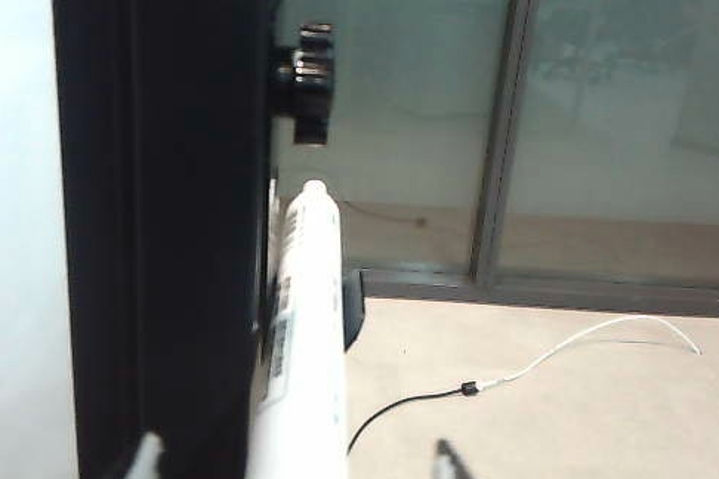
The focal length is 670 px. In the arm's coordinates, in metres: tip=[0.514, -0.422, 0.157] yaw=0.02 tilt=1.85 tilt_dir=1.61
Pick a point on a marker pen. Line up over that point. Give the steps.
Marker pen: at (298, 367)
Spot straight below the gripper: (295, 454)
Offset right in the image ≈ -0.002 m
Offset up in the image ≈ 0.020 m
Image right, in the arm's axes = (cos(yaw), sin(yaw)) = (cos(0.02), sin(0.02)) = (1.000, 0.020)
Image up, in the arm's axes = (-sin(yaw), cos(yaw)) = (-0.020, 1.000)
Move = offset right × image right + offset up × image up = -0.002 × (1.000, 0.020) + 0.020 × (-0.020, 1.000) = (-0.002, 0.020) m
Goal = tip + move = (0.514, -0.422) + (-0.002, 0.020) = (0.512, -0.402) m
Length of the move = √((-0.002)² + 0.020²) = 0.02010 m
Lined up before the move (within 0.02 m)? 0.02010 ≥ 0.02, so no
